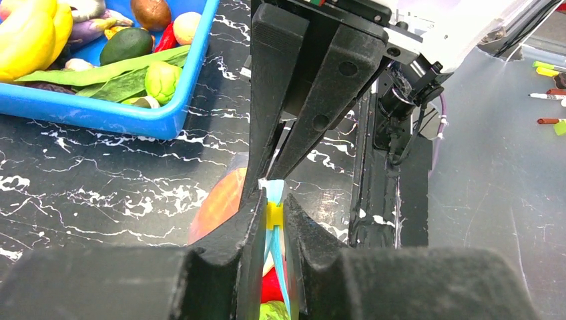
- In this picture, the blue bin at [28, 103] is left of the gripper or right?
- Left.
- If the gripper moves 0.36 m in the direction it points, is it still short of the blue bin at [28, 103], or not? Write 1 for yes and 0 for no.
- 0
